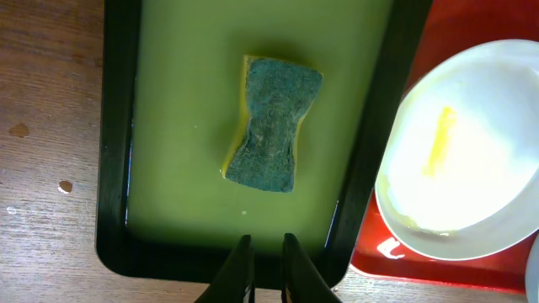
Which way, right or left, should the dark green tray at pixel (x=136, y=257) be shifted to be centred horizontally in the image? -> right
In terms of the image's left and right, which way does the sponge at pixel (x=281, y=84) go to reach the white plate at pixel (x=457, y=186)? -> right
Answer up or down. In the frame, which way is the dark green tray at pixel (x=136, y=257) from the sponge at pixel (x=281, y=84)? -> down
